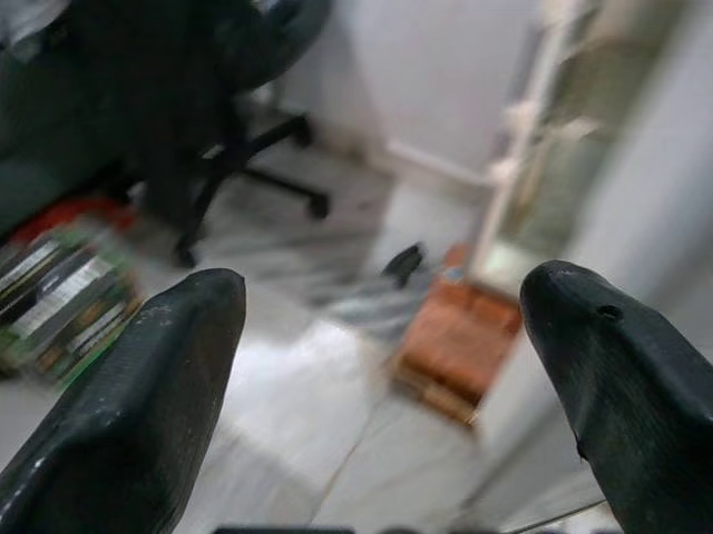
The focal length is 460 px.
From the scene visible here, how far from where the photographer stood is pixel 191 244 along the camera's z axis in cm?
103.0

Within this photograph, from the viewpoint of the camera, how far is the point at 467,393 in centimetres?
77.0

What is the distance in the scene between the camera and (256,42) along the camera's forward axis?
2.605 ft

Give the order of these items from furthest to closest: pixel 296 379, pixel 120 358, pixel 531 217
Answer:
pixel 296 379, pixel 531 217, pixel 120 358

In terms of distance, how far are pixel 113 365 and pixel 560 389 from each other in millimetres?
79

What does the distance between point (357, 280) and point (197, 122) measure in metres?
0.46

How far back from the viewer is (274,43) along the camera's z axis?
820 millimetres

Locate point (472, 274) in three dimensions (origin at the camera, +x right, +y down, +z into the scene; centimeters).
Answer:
(18.6, 1.5, 74.0)

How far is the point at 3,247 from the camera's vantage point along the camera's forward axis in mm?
999

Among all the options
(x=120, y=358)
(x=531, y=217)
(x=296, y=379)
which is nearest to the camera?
(x=120, y=358)

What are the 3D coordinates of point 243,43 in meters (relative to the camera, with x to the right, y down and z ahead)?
(-0.199, -0.382, 0.776)

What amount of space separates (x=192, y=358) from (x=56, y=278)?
3.067ft

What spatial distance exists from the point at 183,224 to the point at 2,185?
410 millimetres

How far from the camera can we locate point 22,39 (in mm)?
672

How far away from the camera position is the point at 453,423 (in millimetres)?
787

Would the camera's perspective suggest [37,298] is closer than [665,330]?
No

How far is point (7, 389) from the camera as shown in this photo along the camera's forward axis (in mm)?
869

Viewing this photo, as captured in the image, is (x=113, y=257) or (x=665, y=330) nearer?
(x=665, y=330)

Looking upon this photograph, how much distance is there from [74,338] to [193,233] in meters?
0.29

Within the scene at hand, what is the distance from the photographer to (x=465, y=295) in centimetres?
77.7

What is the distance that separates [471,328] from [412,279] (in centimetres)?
27.1

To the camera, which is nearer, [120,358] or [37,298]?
[120,358]

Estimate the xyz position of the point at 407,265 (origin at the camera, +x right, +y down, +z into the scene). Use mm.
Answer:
(111, 0, 1044)
